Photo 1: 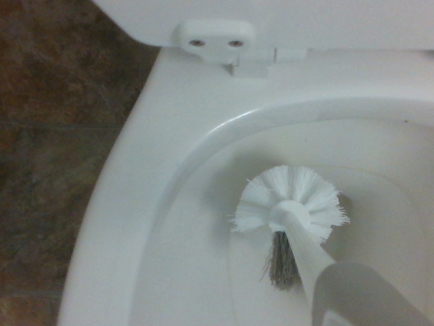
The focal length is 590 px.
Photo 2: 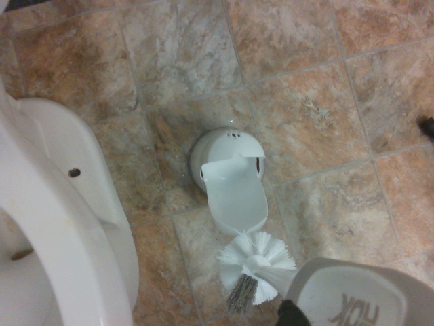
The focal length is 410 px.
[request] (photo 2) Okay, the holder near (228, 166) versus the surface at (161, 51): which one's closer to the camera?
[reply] The holder near (228, 166) is nearer.
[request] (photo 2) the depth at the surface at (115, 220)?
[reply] About 713mm.
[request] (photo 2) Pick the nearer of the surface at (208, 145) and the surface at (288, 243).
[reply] That's the surface at (208, 145).
